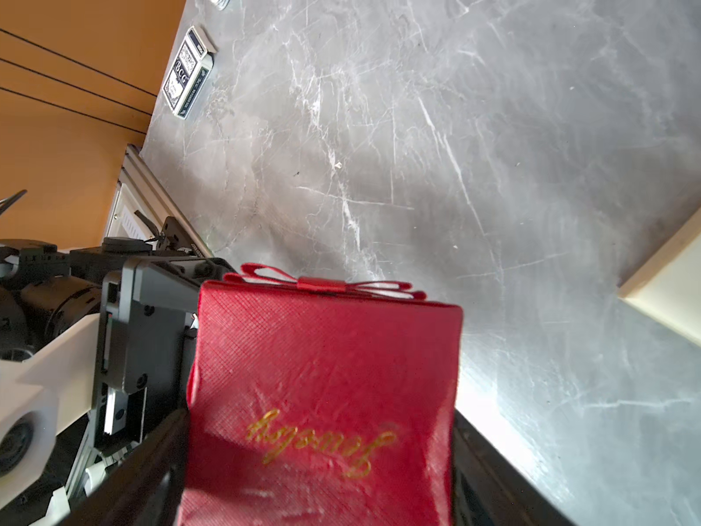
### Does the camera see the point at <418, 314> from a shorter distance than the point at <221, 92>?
yep

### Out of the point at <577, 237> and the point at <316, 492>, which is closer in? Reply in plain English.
It's the point at <316, 492>.

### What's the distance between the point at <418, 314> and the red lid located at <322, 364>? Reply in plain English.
roughly 3.1cm

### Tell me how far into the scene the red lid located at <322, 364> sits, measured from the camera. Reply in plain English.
It's 8.6cm away.

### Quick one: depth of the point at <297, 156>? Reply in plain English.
It's roughly 32.9cm from the lens.

